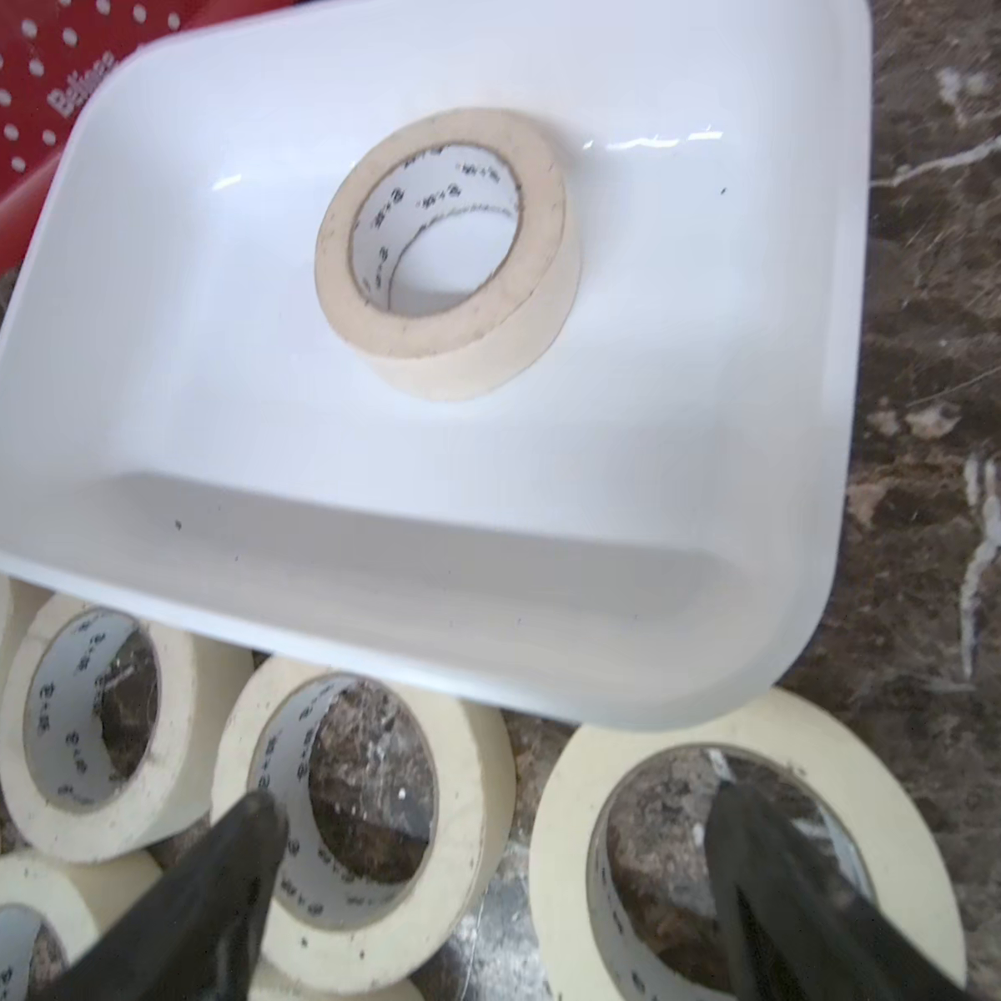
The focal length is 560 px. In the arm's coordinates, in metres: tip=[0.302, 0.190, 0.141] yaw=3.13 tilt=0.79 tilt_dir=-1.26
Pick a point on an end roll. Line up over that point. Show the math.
End roll: at (575, 832)
Going straight down, the gripper lands at: (589, 745)
Gap right in the picture ≈ -0.006 m
Gap up in the picture ≈ -0.024 m
Picture right, in the arm's axes = (cos(yaw), sin(yaw)) = (cos(3.13), sin(3.13)) = (-1.000, 0.012)
Picture up, in the arm's axes = (-sin(yaw), cos(yaw)) = (-0.012, -1.000)
Move = gap right * picture right + gap up * picture up = -0.006 * (-1.000, 0.012) + (-0.024) * (-0.012, -1.000) = (0.006, 0.024) m
Target = tip + move = (0.302, 0.190) + (0.006, 0.024) = (0.308, 0.214) m
Length of the move = sqrt(0.006^2 + 0.024^2) = 0.025 m
Lined up to begin with (within 0.02 m)? 0.025 >= 0.02, so no
